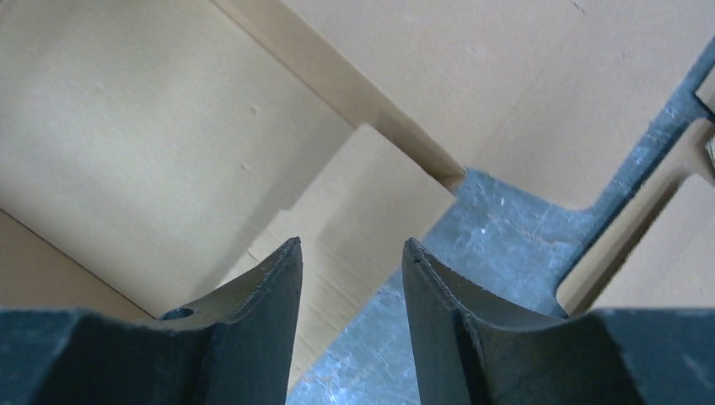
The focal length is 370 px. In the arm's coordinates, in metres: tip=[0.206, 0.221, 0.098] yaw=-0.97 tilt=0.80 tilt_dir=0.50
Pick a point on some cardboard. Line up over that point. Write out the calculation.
Cardboard: at (686, 162)
Spot straight below the gripper: (346, 232)
Gap right in the picture ~ 0.237 m
Gap up in the picture ~ 0.036 m
Picture right, in the arm's axes = (cos(yaw), sin(yaw)) = (cos(-0.97), sin(-0.97)) = (0.565, -0.825)
Picture up, in the arm's axes = (-sin(yaw), cos(yaw)) = (0.825, 0.565)
Move = gap right * picture right + gap up * picture up = 0.237 * (0.565, -0.825) + 0.036 * (0.825, 0.565) = (0.164, -0.175) m
New position = tip + move = (0.206, 0.221) + (0.164, -0.175) = (0.370, 0.046) m
Distance to move = sqrt(0.164**2 + (-0.175)**2) = 0.240 m
Lined up already (within 0.02 m)? 0.240 >= 0.02, so no
